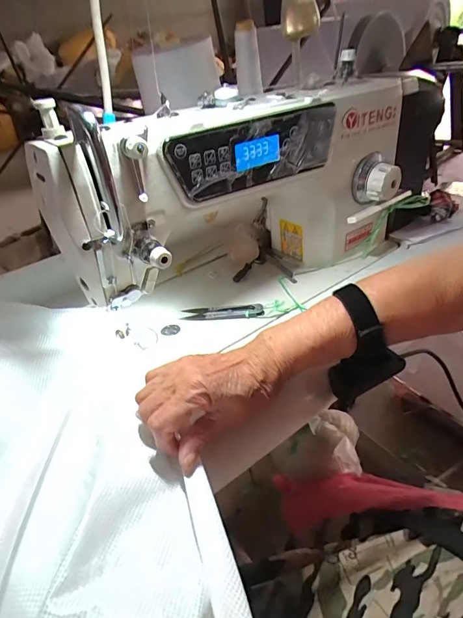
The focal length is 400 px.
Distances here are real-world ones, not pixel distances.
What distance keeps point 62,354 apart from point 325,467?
380 mm

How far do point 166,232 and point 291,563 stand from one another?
1.184ft

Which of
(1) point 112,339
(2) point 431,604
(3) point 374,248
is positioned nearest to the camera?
(2) point 431,604

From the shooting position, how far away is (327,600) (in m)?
0.39

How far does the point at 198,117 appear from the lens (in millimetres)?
384

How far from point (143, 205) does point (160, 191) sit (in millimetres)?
20

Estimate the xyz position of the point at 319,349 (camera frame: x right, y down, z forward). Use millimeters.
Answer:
(75, 35, 341)

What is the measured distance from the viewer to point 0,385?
0.33 metres

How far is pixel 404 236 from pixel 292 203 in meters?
0.20

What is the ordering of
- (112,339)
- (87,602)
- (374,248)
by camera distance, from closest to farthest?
(87,602), (112,339), (374,248)

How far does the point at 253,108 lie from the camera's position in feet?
1.26

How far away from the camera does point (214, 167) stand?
0.37 meters

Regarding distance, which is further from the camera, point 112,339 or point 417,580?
point 112,339

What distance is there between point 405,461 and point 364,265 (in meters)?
0.65

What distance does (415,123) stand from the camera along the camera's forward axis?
517mm

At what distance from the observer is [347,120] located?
419 millimetres

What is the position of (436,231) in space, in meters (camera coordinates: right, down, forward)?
(0.288, -0.110, 0.563)

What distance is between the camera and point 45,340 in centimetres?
41.2

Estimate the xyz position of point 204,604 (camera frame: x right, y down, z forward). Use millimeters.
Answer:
(-16, 171, 231)

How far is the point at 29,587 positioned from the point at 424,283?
14.09 inches

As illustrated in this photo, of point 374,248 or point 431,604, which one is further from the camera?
point 374,248

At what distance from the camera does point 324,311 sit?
13.70 inches

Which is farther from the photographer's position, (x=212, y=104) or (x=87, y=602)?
(x=212, y=104)
